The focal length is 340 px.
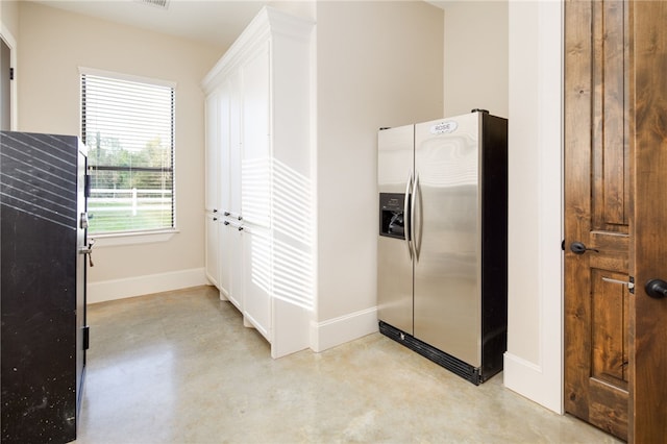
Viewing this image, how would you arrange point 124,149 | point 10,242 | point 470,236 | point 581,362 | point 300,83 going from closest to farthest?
point 10,242 < point 581,362 < point 470,236 < point 300,83 < point 124,149

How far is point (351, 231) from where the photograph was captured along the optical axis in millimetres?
2820

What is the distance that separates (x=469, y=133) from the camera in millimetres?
2146

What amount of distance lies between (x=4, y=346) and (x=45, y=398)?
32 centimetres

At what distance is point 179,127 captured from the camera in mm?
4199

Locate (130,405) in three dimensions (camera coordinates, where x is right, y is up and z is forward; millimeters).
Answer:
(-1177, -1068, 1988)

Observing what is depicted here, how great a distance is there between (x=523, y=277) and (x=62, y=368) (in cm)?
249

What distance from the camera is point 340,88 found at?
2.70 meters

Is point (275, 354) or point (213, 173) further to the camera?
point (213, 173)

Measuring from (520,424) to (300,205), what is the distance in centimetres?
192

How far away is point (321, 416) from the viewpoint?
1901mm

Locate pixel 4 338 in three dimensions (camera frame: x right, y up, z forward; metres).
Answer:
(-1.44, -0.51, 1.50)

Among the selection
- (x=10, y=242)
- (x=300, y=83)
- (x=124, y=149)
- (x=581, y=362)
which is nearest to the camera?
(x=10, y=242)

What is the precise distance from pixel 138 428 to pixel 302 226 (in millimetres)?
1578

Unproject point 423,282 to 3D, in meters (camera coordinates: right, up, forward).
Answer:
(0.66, -0.45, 2.52)

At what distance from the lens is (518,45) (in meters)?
2.01

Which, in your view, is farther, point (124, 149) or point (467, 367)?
point (124, 149)

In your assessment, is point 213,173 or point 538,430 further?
point 213,173

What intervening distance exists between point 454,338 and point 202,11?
3.87 meters

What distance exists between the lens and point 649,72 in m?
1.05

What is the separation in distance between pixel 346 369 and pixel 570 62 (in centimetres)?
227

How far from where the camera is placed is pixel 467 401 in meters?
2.02

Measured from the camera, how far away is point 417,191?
249cm
